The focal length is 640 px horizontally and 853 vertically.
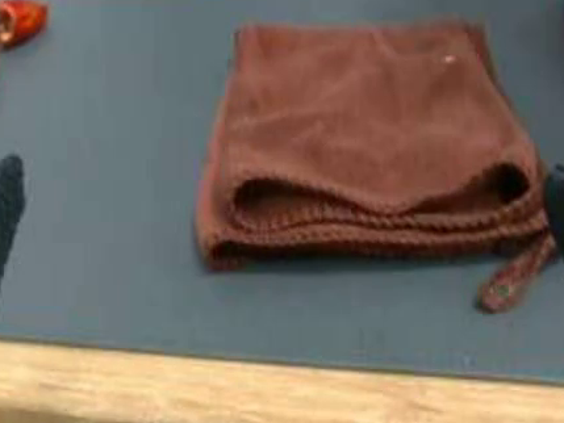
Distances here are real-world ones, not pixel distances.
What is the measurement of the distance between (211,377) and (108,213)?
9.8 cm

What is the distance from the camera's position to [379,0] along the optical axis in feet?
1.51

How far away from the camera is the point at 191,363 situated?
0.21 meters

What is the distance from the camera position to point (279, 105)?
0.32m

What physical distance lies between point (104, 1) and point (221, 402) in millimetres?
386

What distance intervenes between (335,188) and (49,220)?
12.7 centimetres

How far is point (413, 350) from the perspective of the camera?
0.21m

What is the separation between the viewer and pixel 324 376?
0.20 m

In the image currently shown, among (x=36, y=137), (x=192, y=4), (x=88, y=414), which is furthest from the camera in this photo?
(x=192, y=4)

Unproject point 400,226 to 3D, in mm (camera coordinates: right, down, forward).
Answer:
(42, 4, 238)

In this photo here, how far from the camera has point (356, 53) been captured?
0.36 meters

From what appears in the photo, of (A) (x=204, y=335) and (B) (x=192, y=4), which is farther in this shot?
(B) (x=192, y=4)

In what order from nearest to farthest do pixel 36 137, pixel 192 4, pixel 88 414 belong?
pixel 88 414
pixel 36 137
pixel 192 4

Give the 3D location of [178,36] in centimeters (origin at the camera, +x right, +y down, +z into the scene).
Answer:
(-7.3, -9.2, 43.7)

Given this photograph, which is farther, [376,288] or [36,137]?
[36,137]

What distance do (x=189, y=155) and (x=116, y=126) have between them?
0.184ft

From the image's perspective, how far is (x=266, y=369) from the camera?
0.667 ft

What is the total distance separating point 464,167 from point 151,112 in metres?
0.17

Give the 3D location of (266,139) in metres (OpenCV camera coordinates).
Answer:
(-0.008, -0.024, 0.283)

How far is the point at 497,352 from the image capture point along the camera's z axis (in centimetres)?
20.4

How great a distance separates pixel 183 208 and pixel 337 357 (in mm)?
98

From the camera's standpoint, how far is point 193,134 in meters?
0.32
